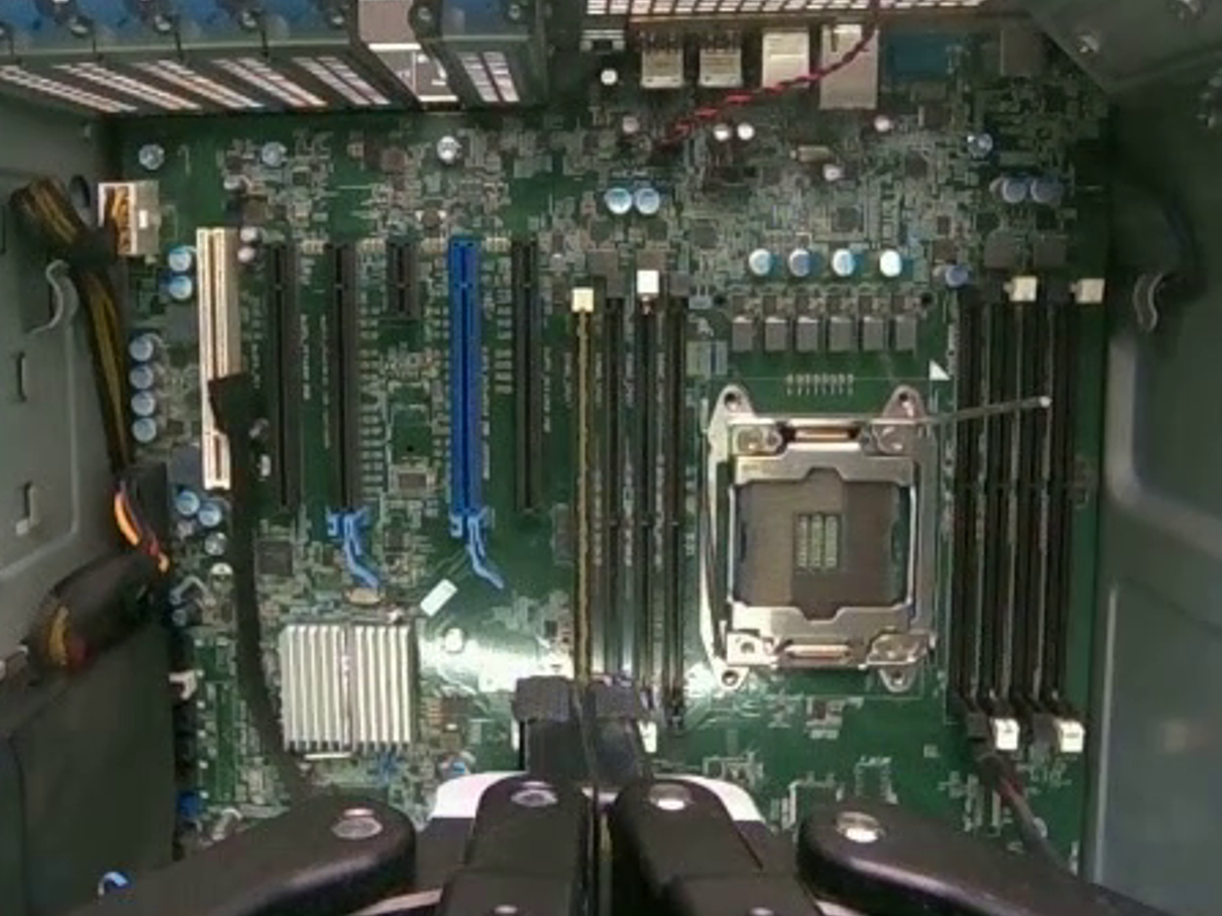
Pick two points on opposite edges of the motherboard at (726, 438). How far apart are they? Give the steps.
True size ≈ 31.7 cm
Opposite edges: (138, 438), (1097, 438)
Size in the image = 1097 - 138 = 959 px
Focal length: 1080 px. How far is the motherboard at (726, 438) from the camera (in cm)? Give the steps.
Depth = focal length * true size / size in the image = 1080 * 31.7 / 959 = 35.7 cm
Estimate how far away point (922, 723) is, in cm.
35.9
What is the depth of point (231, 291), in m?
0.354
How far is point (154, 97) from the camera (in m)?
0.317
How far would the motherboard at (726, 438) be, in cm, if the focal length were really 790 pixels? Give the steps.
Depth = focal length * true size / size in the image = 790 * 31.7 / 959 = 26.1 cm
